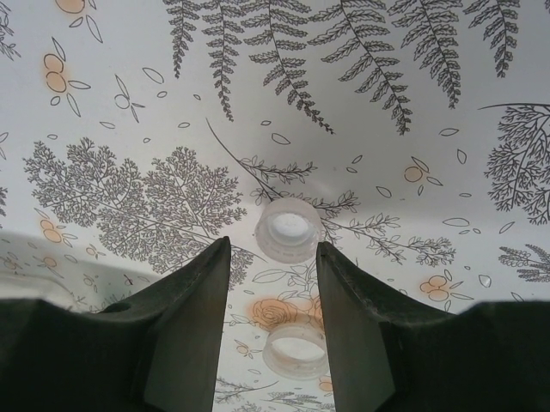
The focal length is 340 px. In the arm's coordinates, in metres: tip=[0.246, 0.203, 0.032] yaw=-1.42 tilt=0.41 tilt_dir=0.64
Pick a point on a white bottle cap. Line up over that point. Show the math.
White bottle cap: at (289, 227)
Spot straight below the gripper: (280, 228)
Gap right in the picture ≈ 0.004 m
Gap up in the picture ≈ -0.001 m
Picture right, in the arm's axes = (cos(yaw), sin(yaw)) = (cos(-1.42), sin(-1.42)) = (0.150, -0.989)
Picture up, in the arm's axes = (-sin(yaw), cos(yaw)) = (0.989, 0.150)
Move = gap right × picture right + gap up × picture up = 0.004 × (0.150, -0.989) + (-0.001) × (0.989, 0.150) = (0.000, -0.004) m
Target = tip + move = (0.246, 0.203) + (0.000, -0.004) = (0.246, 0.199) m
Length of the move = √(0.000² + (-0.004)²) = 0.004 m
Lined up before moving (within 0.02 m)? 0.004 < 0.02, so yes
